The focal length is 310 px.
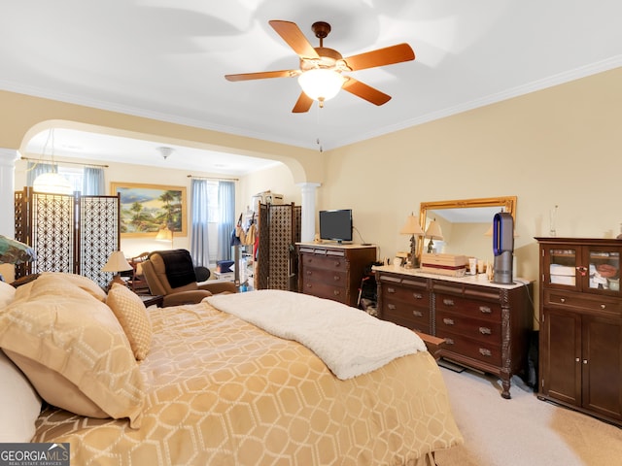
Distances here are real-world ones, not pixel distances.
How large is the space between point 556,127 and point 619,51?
61 cm

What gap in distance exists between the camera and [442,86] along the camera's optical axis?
9.45 feet

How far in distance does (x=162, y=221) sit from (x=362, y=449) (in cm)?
629

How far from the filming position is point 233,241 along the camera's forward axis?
256 inches

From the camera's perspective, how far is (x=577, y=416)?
2.24m

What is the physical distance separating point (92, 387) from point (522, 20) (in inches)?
114

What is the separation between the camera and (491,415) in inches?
89.3

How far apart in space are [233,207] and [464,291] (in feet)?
19.2

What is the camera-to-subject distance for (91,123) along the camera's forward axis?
10.6 feet

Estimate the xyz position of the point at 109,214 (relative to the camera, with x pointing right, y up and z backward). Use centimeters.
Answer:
(-280, 26, -436)

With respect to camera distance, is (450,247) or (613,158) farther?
(450,247)

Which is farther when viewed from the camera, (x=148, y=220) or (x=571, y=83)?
(x=148, y=220)

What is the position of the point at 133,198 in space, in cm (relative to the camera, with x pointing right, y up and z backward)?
(-351, 68, -621)

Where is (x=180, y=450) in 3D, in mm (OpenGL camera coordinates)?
(-412, -688, -990)

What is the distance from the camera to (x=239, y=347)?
153 cm

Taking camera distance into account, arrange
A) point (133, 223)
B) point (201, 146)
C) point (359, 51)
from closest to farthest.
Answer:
point (359, 51), point (201, 146), point (133, 223)

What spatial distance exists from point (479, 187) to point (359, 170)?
66.2 inches

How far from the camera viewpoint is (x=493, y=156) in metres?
3.12

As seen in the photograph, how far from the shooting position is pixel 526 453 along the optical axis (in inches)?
74.0

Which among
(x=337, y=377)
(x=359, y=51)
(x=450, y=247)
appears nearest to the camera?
(x=337, y=377)

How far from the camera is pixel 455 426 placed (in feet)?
5.31

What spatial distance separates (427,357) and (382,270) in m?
1.76
